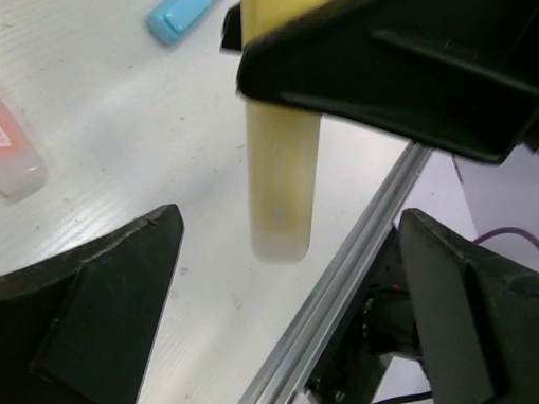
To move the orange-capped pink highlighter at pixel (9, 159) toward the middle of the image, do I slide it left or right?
Right
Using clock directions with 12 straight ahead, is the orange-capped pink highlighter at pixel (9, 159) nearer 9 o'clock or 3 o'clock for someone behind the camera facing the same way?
9 o'clock
